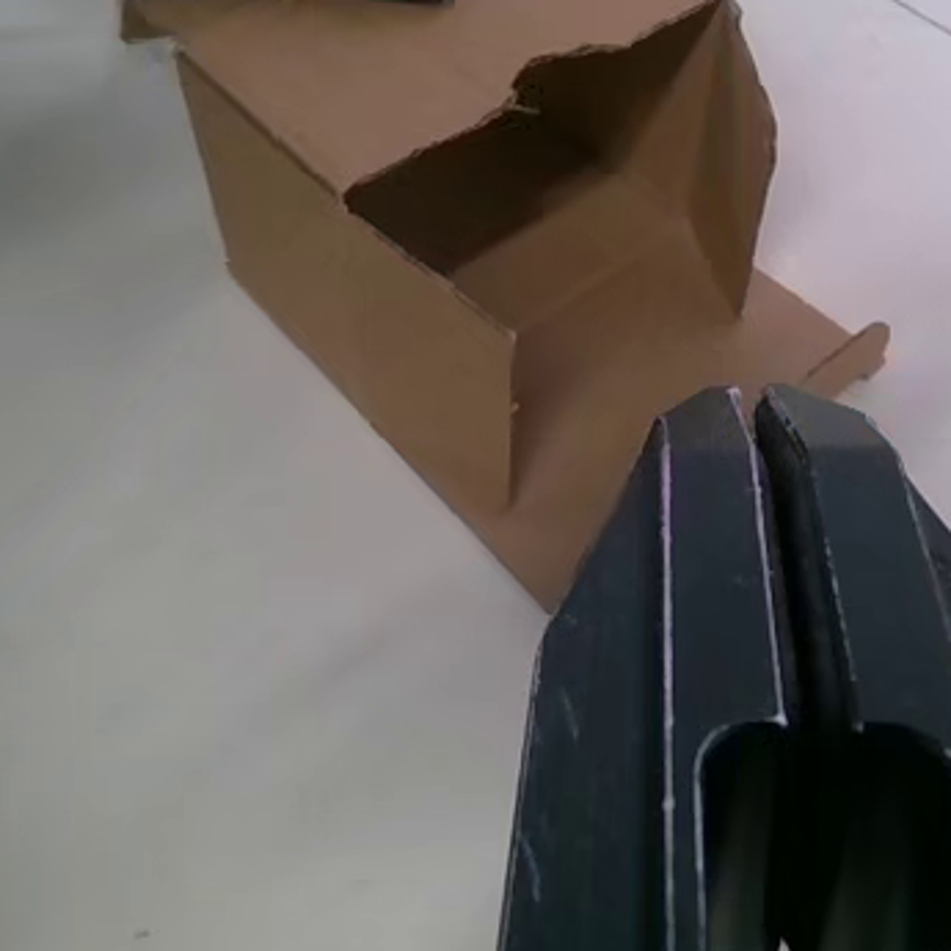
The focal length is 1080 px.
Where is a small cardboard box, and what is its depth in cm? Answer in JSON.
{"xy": [450, 290], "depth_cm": 19.5}
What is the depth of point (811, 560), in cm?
6.9
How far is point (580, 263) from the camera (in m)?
0.280
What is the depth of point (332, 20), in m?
0.232
